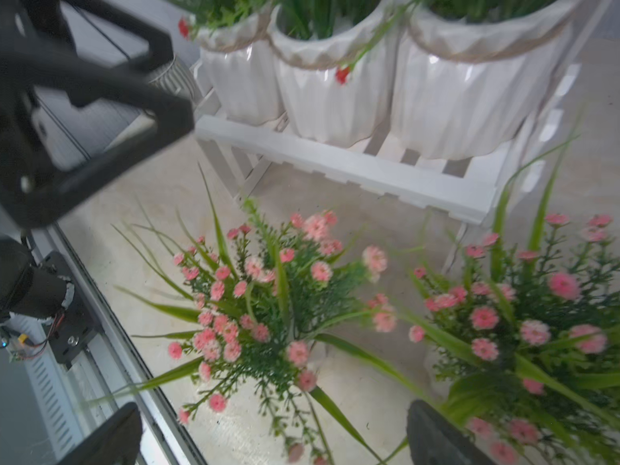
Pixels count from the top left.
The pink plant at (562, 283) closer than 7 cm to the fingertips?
No
